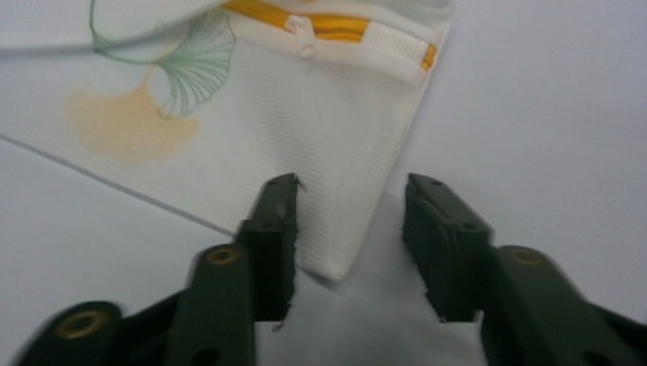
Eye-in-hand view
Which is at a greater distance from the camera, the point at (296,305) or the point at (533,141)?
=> point at (533,141)
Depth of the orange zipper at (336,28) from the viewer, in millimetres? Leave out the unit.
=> 135
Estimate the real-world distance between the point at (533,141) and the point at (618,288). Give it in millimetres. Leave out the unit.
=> 58
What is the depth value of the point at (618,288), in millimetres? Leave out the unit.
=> 112
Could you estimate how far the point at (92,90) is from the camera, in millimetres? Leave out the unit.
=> 134
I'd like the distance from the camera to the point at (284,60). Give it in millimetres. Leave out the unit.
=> 117
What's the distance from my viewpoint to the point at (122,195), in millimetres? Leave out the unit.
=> 117
